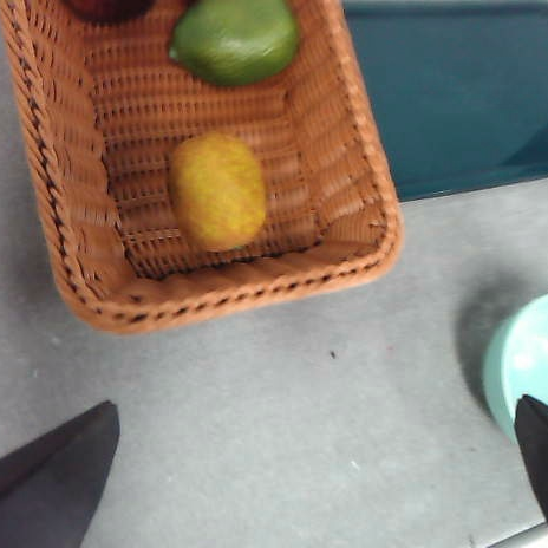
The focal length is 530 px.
- Measure the sideways offset of the brown wicker basket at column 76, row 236 from the jaws. (in inches) Tell me briefly.
- About 4.9 inches to the left.
- Can you tell me the distance from the gripper's fingers to the yellowish fruit, in inches? Tell me briefly.
- The fingertips are 8.2 inches from the yellowish fruit.
- So how far away from us is the brown wicker basket in this picture, in inches? Tell me briefly.
- About 10.8 inches.
